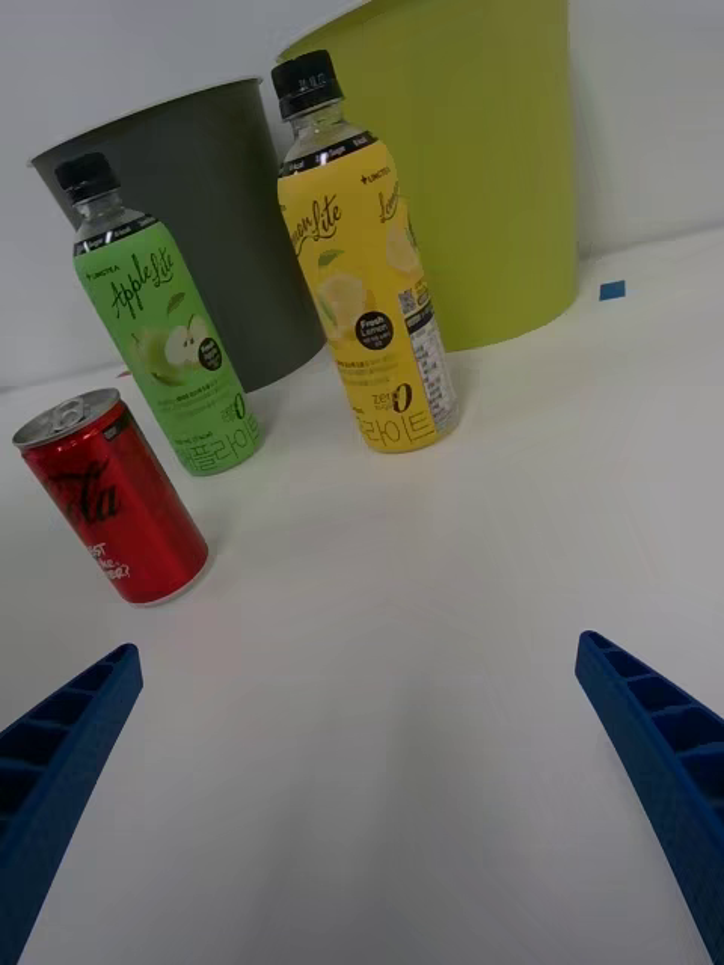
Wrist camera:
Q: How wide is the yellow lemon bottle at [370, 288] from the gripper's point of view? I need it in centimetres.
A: 6.1
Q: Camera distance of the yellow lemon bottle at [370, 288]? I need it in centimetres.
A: 30.6
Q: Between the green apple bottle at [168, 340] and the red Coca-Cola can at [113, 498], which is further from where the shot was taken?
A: green apple bottle
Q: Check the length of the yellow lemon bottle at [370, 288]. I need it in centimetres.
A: 20.6
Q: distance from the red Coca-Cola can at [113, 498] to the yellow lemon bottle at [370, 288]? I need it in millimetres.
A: 165
